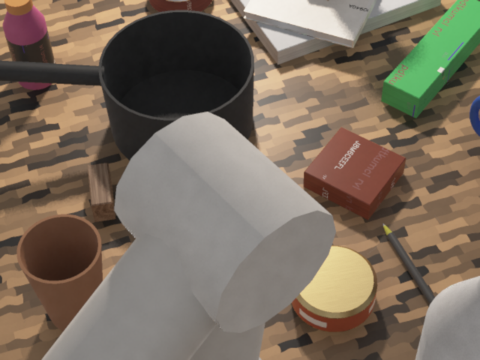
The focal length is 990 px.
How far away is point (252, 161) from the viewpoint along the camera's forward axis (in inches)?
22.64

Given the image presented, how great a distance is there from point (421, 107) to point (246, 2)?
265mm

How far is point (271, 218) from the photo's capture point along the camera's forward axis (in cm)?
54.2

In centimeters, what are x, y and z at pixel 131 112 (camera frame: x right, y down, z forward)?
(-11.3, -7.0, 103.6)

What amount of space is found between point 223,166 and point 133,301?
0.307ft

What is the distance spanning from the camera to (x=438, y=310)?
0.703 meters

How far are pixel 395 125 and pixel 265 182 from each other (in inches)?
23.90

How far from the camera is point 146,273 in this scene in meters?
0.568

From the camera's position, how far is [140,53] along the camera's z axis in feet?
3.799

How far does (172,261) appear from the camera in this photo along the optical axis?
0.564 meters

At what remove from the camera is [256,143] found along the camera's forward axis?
1.130 m

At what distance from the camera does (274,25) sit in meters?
1.217

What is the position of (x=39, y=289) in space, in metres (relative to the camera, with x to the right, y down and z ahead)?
(-0.184, 0.101, 0.910)

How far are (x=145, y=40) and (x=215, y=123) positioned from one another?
0.575m

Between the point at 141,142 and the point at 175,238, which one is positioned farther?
the point at 141,142

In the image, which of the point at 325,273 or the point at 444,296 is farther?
the point at 325,273

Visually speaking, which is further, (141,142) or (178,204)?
(141,142)
